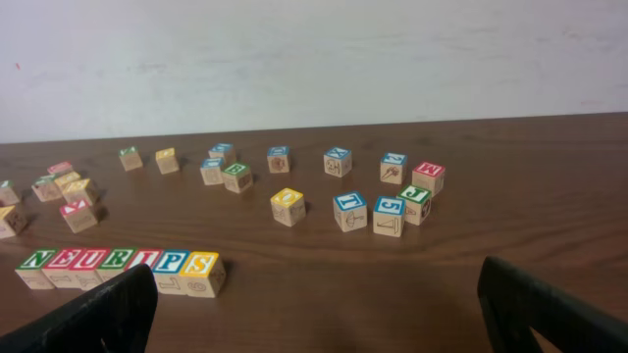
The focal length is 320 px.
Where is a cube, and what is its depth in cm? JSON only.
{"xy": [389, 210], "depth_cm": 33.8}
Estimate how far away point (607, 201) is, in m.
0.36
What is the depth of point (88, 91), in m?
0.65
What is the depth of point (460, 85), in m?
0.56
